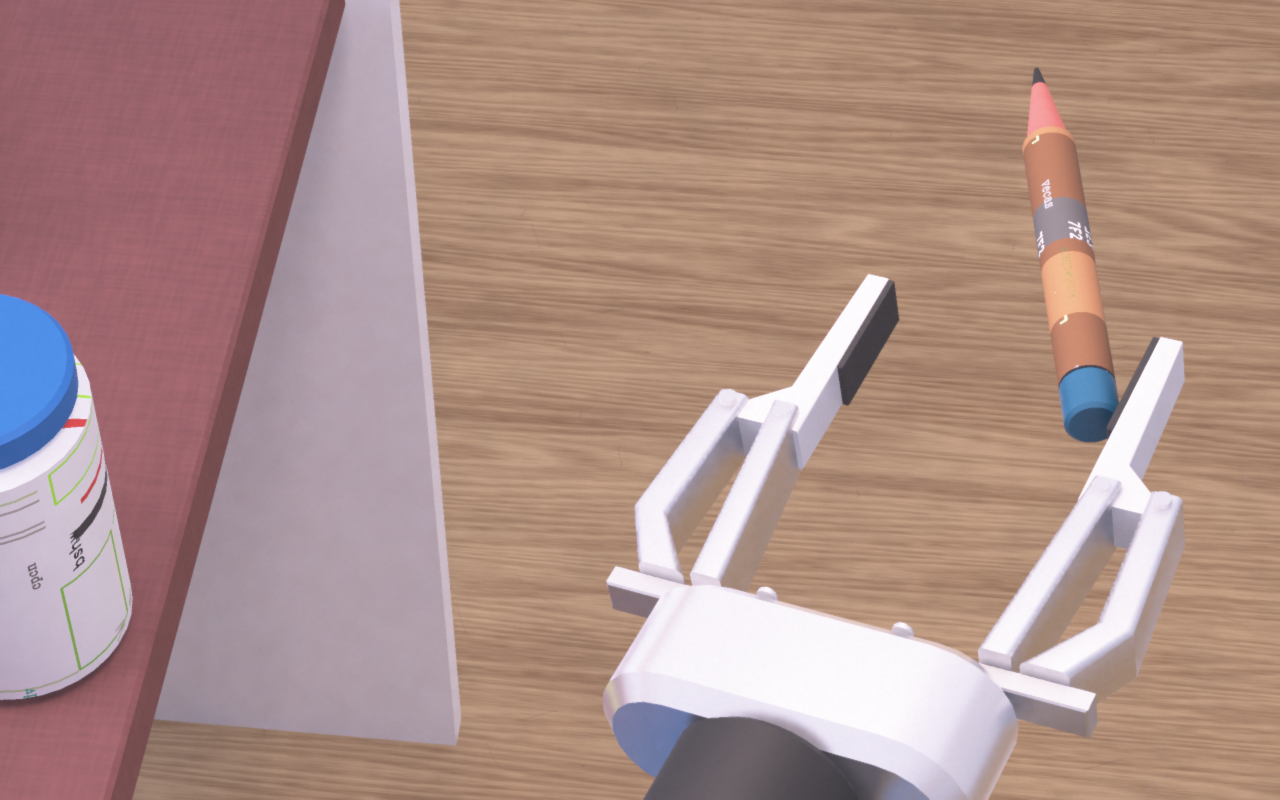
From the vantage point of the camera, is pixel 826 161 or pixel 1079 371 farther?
pixel 826 161

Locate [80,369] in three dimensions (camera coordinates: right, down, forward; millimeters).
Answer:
(-188, -10, 1067)

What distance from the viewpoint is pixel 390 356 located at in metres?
1.645

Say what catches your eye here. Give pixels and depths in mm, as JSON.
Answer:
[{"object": "marker", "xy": [1068, 272], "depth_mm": 808}]

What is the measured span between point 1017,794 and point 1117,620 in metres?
1.164

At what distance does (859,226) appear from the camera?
218.5 cm

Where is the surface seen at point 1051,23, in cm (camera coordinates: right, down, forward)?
(30.1, -27.5, 232.5)

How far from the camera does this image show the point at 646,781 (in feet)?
6.149

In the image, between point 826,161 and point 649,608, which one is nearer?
point 649,608

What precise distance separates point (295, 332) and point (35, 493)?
0.602 meters

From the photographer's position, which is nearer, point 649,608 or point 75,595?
point 649,608

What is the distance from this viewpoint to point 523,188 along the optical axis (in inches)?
87.15

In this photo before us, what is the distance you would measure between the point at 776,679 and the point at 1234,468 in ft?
4.494

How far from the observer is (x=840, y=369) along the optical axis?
797 mm

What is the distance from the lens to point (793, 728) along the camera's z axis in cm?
70.2

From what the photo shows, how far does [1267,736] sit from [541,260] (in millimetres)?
597

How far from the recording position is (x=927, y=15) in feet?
7.651

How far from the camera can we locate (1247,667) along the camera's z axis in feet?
6.320
